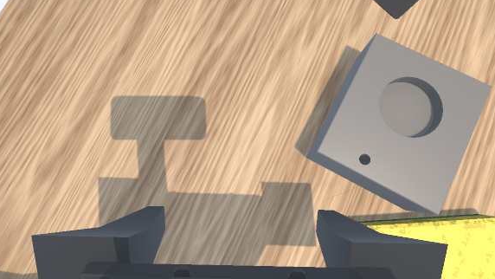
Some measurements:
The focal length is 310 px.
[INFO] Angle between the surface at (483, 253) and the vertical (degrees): 90
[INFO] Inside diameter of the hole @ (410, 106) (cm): 4
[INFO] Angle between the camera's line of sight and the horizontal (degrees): 81
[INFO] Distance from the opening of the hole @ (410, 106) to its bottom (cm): 1
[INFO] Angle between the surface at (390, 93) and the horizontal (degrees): 0
